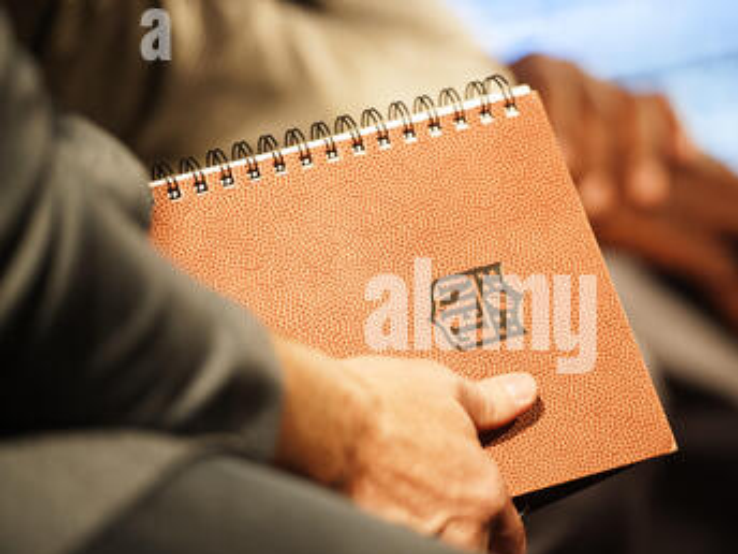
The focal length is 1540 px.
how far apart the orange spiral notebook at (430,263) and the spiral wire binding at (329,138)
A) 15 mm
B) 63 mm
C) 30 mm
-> B
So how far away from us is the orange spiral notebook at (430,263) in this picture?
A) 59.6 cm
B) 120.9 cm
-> A
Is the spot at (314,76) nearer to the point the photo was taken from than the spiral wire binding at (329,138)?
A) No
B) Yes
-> A
